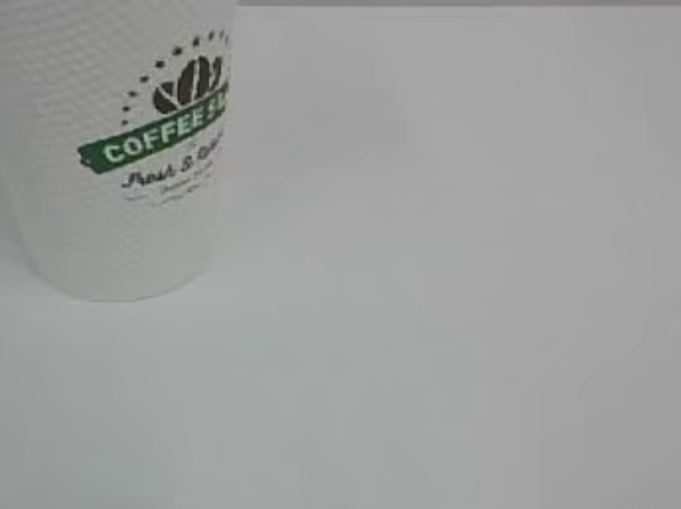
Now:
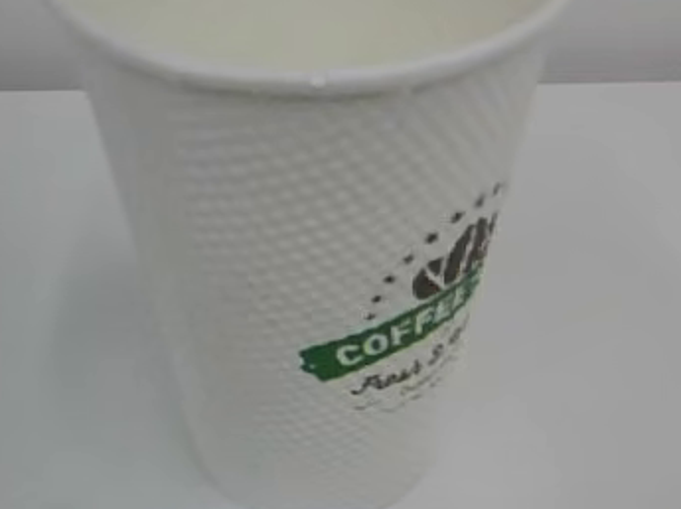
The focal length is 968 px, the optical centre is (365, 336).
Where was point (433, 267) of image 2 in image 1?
[166, 88]
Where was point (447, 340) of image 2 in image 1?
[195, 154]
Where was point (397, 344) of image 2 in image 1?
[150, 148]
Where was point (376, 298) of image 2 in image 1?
[125, 108]
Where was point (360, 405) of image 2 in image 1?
[130, 197]
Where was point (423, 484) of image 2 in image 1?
[198, 278]
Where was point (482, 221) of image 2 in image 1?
[203, 59]
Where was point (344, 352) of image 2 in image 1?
[109, 150]
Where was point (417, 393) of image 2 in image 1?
[177, 194]
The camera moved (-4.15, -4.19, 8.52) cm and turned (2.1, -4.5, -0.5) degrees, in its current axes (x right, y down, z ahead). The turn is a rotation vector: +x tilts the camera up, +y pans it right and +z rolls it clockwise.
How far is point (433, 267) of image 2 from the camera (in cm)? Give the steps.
Match in image 1: (166, 88)
Lens distortion: small
Without the rotation = (166, 88) rotated by (-2.1, 4.5, 0.5) degrees = (247, 127)
Disparity in x = 247 - 433 = -186 px
Pixels from centre = 247 - 365 = -118 px
Depth = (focal length · move right - pixels from centre · move ahead) / disparity = (968 · (-4.15) - (-118) · 8.52) / (-186) = (-4017.2 - (-1005.36)) / (-186) = -3011.84 / (-186) = 16.2 cm
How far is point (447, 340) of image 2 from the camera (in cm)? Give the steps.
Match in image 1: (195, 154)
Lens distortion: small
Without the rotation = (195, 154) rotated by (-2.1, 4.5, 0.5) degrees = (275, 191)
Disparity in x = 275 - 447 = -172 px
Pixels from centre = 275 - 365 = -90 px
Depth = (focal length · move right - pixels from centre · move ahead) / disparity = (968 · (-4.15) - (-90) · 8.52) / (-172) = (-4017.2 - (-766.8)) / (-172) = -3250.4 / (-172) = 18.9 cm
